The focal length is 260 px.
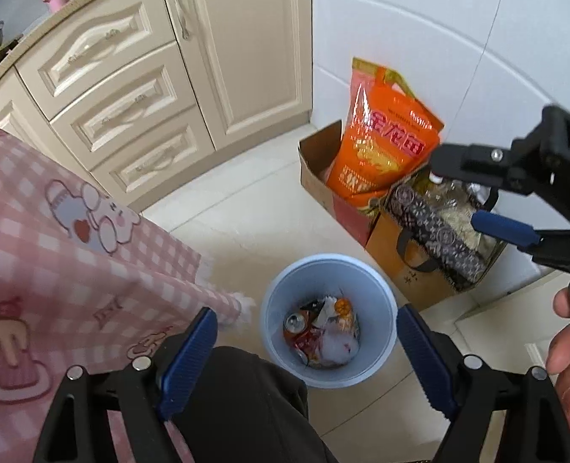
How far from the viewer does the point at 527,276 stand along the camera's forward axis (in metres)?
0.413

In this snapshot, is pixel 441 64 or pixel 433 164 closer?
pixel 433 164

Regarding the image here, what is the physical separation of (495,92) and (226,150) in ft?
2.801

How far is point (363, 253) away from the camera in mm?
761

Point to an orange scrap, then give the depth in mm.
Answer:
[342, 307], 625 mm

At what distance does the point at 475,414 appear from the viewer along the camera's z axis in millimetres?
42

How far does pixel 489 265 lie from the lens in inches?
16.13

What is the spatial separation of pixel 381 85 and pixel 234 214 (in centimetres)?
59.9

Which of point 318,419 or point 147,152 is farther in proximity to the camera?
point 147,152

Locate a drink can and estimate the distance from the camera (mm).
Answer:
(294, 321), 613 mm

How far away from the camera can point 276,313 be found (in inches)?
20.20

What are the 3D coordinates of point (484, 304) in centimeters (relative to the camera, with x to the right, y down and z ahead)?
(60.5, 21.9, 60.0)

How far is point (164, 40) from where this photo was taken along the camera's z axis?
47.3 centimetres

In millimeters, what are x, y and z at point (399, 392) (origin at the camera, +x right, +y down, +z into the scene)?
(305, 441, 561)

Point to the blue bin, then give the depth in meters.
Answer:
(328, 269), 0.518 meters

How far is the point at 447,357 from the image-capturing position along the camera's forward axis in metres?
0.068

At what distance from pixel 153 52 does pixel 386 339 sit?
2.765ft

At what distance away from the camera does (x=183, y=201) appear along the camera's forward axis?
2.972 feet

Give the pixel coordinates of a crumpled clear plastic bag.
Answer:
[339,348]

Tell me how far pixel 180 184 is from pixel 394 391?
3.228ft

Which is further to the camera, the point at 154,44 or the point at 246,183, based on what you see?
the point at 246,183
